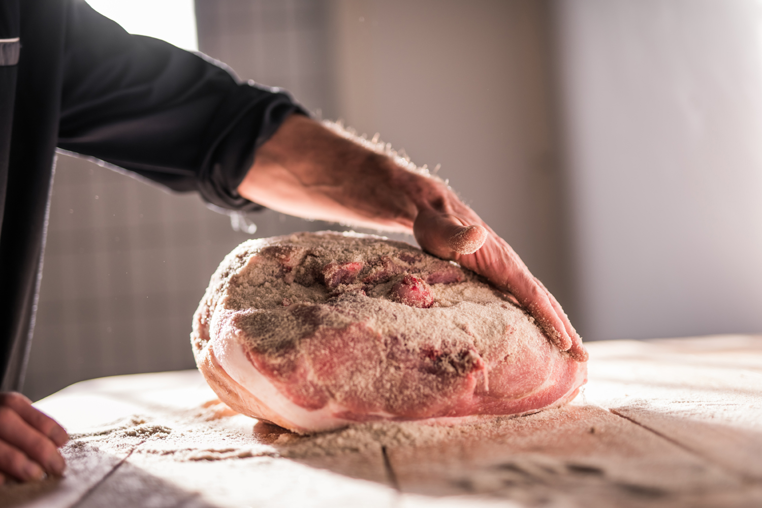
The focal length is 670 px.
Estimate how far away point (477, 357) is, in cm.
52.5
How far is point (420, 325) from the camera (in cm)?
53.9
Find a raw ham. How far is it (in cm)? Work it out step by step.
Location: (368, 338)
Edges: (194, 317), (584, 366)
Size in pixels = sqrt((584 - 194)^2 + (366 - 317)^2) = 393 px
Physical size: about 32.0 cm
Distance = focal length * physical size / size in pixels = 670 * 32.0 / 393 = 54.6 cm
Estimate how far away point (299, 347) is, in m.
0.510
